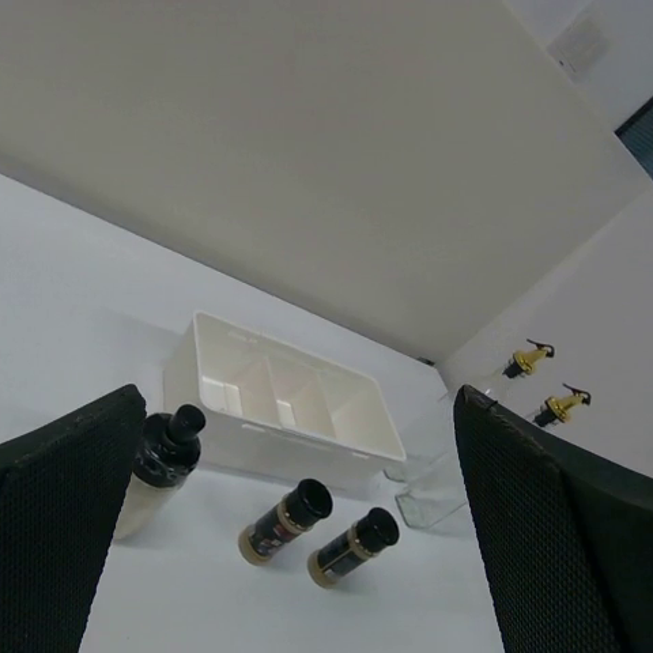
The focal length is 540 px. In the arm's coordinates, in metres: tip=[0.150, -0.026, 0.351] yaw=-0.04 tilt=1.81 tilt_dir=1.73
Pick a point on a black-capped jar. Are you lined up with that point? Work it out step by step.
Black-capped jar: pixel (306, 504)
Spot straight below the gripper: below the image
Error right in the image ≈ 0.183 m
Error up in the image ≈ 0.202 m
Image right, in the arm's axes = (cos(yaw), sin(yaw)) = (cos(-0.04), sin(-0.04)) = (0.999, -0.040)
Image up, in the arm's axes = (-sin(yaw), cos(yaw)) = (0.040, 0.999)
Move = error right · image right + error up · image up = 0.183 · (0.999, -0.040) + 0.202 · (0.040, 0.999) = (0.191, 0.194) m
Target = tip + move = (0.150, -0.026) + (0.191, 0.194) = (0.341, 0.168) m
Length of the move = √(0.191² + 0.194²) = 0.272 m
Lined up (within 0.02 m)? 0.272 ≥ 0.02, so no
